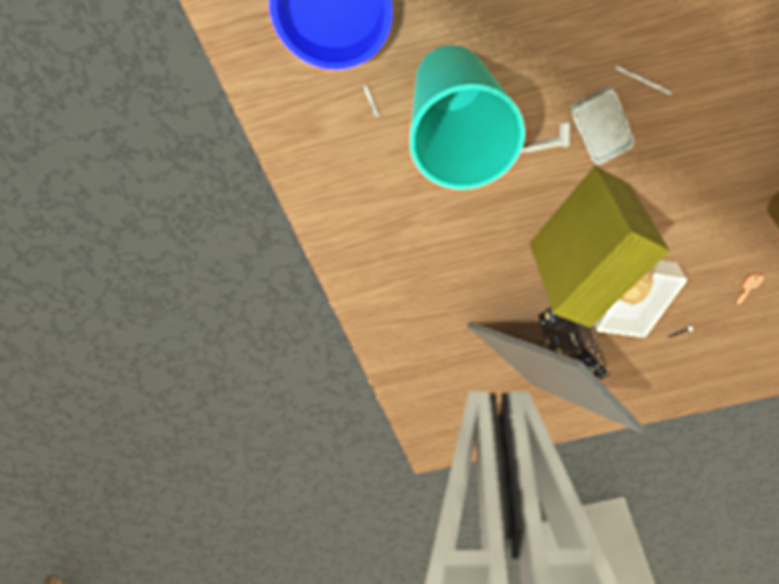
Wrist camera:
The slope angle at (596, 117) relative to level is 1°.
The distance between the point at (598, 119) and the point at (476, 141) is 13.6 centimeters.
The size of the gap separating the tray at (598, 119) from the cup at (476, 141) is 8.5 centimeters.
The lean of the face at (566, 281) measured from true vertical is 1°.
